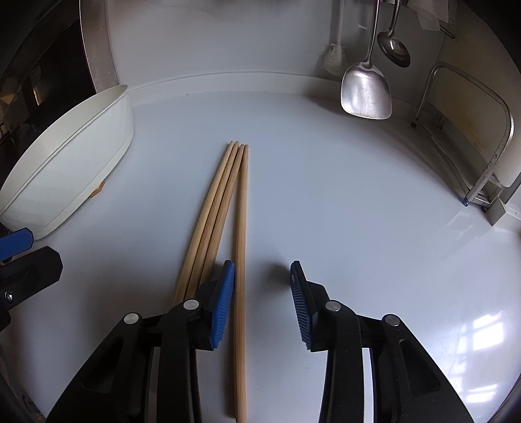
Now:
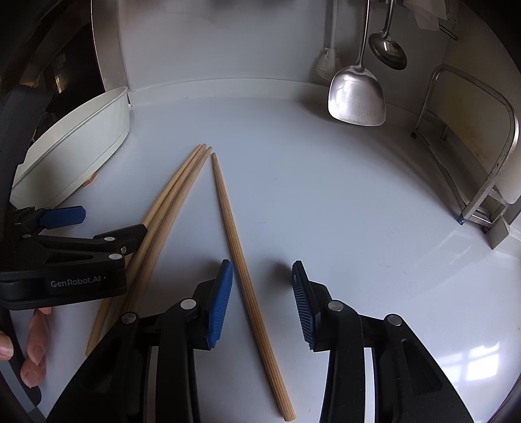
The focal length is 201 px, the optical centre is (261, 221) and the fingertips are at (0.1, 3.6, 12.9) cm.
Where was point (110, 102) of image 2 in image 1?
[116, 100]
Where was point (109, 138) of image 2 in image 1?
[116, 141]
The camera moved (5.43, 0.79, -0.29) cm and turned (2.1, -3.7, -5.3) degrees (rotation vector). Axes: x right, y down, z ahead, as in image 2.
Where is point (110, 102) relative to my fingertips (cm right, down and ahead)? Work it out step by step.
In image 1: (116, 100)
Lens distortion: too large to triangulate
Depth ≈ 16.5 cm
Right of the camera ≈ -19.0 cm
Down from the camera ≈ -15.0 cm
Offset = (right, down, depth) − fingertips = (-19.0, -15.0, 16.5) − (0.1, 3.6, 12.9) = (-19.1, -18.6, 3.6) cm
Between the fingers? no
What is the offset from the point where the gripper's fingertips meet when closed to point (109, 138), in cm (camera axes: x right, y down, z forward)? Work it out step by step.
In image 1: (116, 141)
Lens distortion: too large to triangulate
Depth ≈ 19.2 cm
Right of the camera ≈ -20.2 cm
Down from the camera ≈ -11.1 cm
Offset = (right, down, depth) − fingertips = (-20.2, -11.1, 19.2) − (0.1, 3.6, 12.9) = (-20.3, -14.7, 6.3) cm
Between the fingers? no
